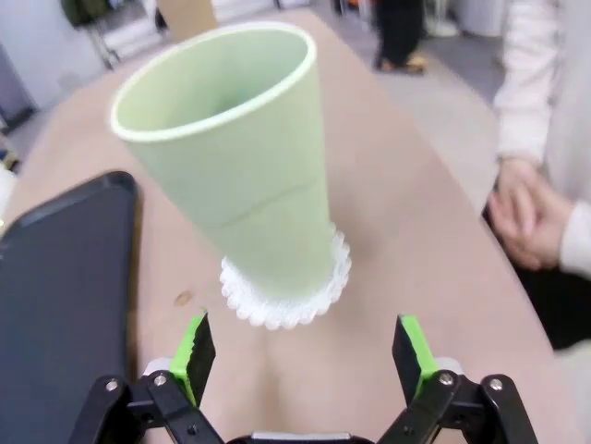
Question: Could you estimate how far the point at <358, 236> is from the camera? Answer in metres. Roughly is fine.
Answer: 0.25 m

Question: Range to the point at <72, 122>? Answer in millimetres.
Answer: 495 mm

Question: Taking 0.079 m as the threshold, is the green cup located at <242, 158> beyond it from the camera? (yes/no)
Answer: yes

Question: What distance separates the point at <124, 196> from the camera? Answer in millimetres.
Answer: 324 mm

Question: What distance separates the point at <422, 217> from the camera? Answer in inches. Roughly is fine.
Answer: 10 in

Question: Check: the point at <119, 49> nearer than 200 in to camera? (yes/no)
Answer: yes

